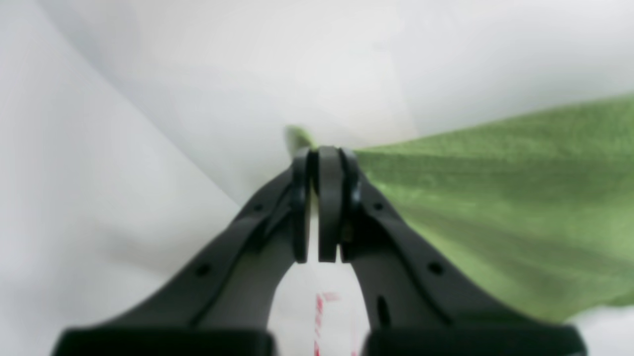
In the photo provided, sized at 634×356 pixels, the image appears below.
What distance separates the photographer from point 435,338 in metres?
0.041

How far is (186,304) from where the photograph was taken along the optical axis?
0.054m
